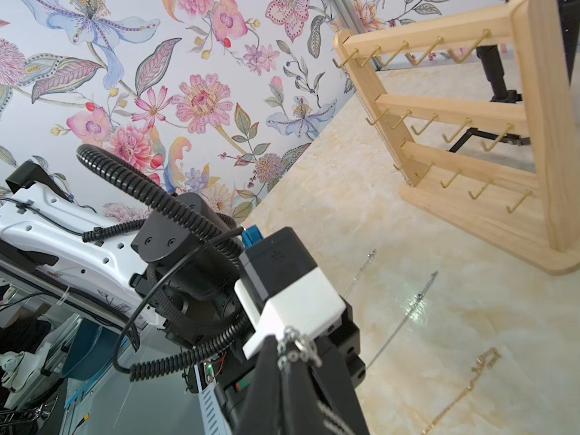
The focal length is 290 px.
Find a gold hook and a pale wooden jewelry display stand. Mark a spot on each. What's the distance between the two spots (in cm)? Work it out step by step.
Gold hook: pixel (510, 126), depth ≈ 25.6 cm
Pale wooden jewelry display stand: pixel (527, 212), depth ≈ 35.7 cm
Gap across the image ≈ 13.0 cm
Depth gap = 35.7 − 25.6 = 10.1 cm
Straight-line distance = √(gap across the image² + depth gap²) = √(13.0² + 10.1²) = 16.5 cm
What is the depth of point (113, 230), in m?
0.295
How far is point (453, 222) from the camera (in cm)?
41.5
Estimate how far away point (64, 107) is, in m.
0.631
